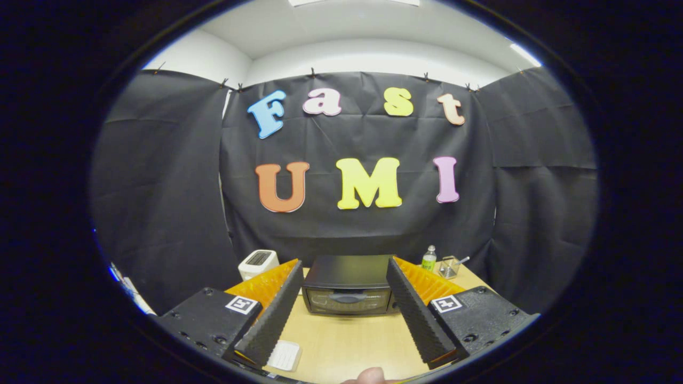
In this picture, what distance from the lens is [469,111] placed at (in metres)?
0.868

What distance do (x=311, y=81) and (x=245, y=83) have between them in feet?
1.972

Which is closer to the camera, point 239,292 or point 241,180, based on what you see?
point 239,292

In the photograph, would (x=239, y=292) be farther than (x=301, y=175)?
No

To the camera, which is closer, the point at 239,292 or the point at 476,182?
the point at 239,292

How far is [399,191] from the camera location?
91.5 centimetres

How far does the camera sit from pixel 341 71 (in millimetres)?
877

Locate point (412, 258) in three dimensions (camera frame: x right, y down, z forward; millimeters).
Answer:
(400, 444, 916)

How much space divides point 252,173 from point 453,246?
137.7 cm

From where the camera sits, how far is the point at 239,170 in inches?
35.02

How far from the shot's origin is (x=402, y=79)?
87.0cm

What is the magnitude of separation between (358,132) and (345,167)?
0.241 metres

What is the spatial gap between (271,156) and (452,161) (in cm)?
108.5

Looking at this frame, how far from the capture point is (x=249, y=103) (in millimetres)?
887

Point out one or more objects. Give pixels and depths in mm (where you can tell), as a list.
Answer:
- white toaster (257, 263): 576 mm
- clear container (449, 266)
- black cloth wall (160, 213)
- wooden table (352, 341)
- small green-labelled bottle (428, 258): 645 mm

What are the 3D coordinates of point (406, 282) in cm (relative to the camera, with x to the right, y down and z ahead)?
(4.3, 7.2, 10.0)

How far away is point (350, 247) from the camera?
2.997 feet

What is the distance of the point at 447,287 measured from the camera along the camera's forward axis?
0.268ft
